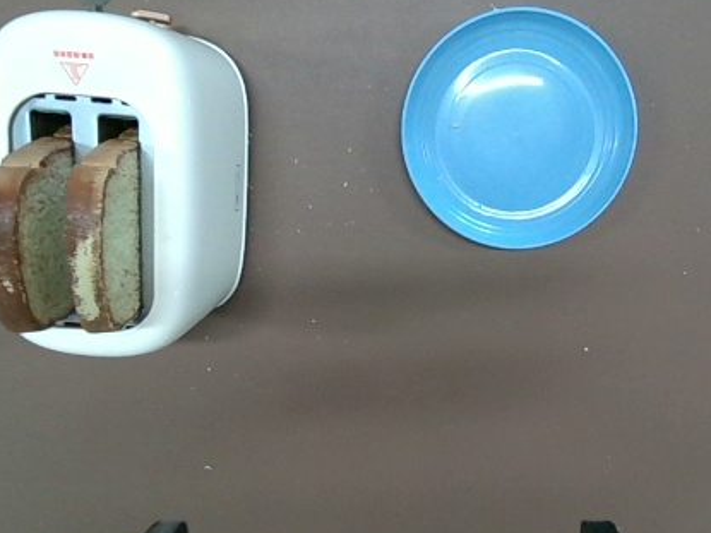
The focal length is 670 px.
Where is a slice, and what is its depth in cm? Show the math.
Position in the image: (21, 204)
Opposite edges: (25, 144), (25, 331)
Size in the image = 331 − 144 = 187 px
Physical size ≈ 10.9 cm
Distance from the camera = focal length × physical size / size in the image = 670 × 10.9 / 187 = 39.1 cm
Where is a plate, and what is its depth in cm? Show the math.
Position in the image: (519, 105)
Opposite edges: (519, 7), (519, 247)
Size in the image = 247 − 7 = 240 px
Physical size ≈ 19.7 cm
Distance from the camera = focal length × physical size / size in the image = 670 × 19.7 / 240 = 55.0 cm
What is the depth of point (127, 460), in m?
0.64
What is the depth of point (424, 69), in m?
0.54
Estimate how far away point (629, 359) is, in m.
0.63
